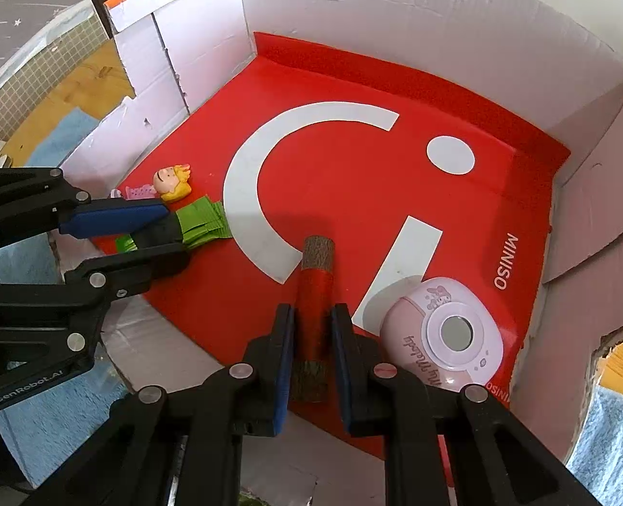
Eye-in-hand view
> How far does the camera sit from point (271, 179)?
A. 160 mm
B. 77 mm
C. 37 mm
A. 160 mm
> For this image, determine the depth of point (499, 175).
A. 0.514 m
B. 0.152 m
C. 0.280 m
B. 0.152 m
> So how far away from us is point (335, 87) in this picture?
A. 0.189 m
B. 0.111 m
A. 0.189 m
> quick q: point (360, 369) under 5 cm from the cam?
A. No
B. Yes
A. No
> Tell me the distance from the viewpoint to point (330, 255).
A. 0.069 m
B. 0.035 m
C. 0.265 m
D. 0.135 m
D. 0.135 m
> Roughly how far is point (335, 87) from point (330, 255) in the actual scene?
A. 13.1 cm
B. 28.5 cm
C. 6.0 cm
A. 13.1 cm
